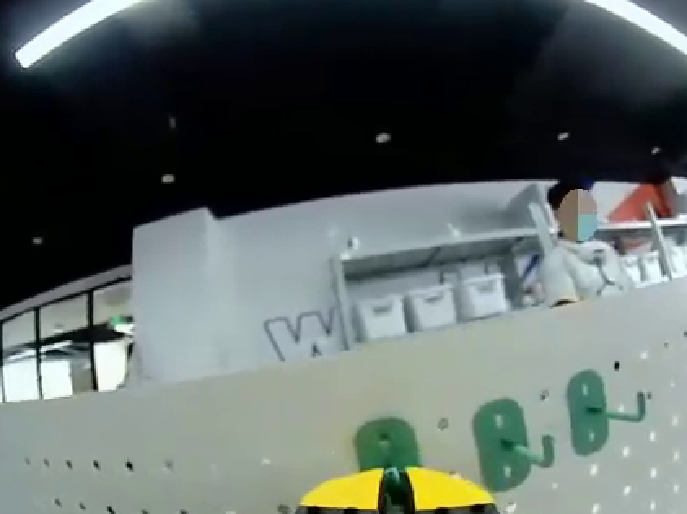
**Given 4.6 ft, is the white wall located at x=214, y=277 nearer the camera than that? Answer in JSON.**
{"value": false}

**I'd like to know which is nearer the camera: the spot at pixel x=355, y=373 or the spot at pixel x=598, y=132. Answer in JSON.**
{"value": "spot at pixel x=355, y=373"}

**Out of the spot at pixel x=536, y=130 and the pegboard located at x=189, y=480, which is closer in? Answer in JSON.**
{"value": "pegboard located at x=189, y=480"}

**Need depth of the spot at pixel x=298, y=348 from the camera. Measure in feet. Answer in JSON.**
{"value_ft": 8.4}

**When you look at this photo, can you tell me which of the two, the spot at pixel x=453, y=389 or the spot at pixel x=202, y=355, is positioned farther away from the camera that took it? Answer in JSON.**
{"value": "spot at pixel x=202, y=355"}

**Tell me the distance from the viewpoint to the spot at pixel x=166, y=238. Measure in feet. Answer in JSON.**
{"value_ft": 8.7}

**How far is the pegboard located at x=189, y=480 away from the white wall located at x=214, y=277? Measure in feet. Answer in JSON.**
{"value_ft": 8.8}

